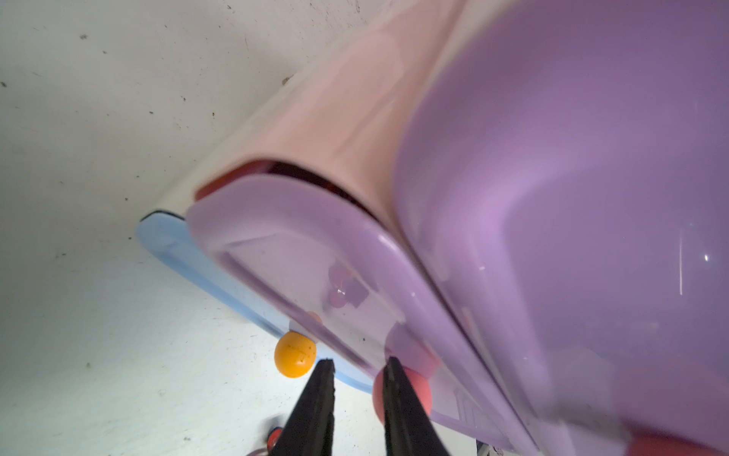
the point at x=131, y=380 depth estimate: 0.126 meters.
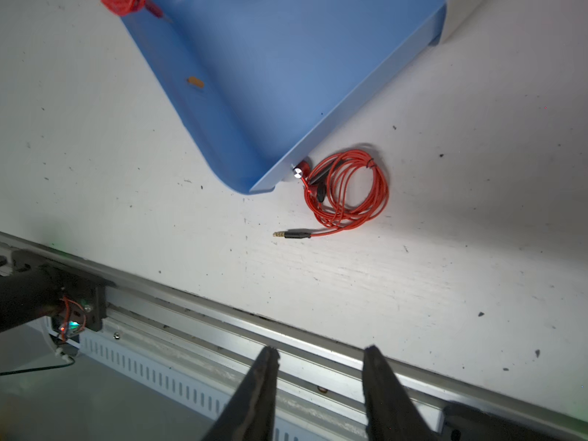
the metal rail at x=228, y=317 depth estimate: 0.272 meters.
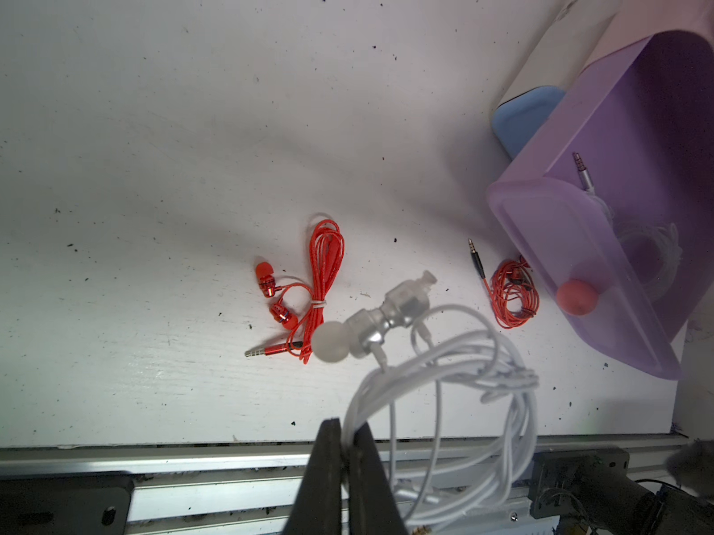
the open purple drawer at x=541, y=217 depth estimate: 0.195 meters.
